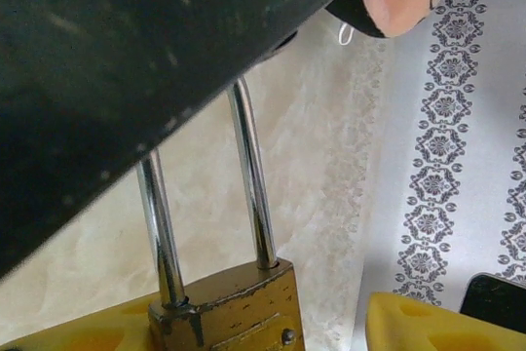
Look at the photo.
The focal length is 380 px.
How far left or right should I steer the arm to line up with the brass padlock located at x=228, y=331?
1.1 cm to the left.
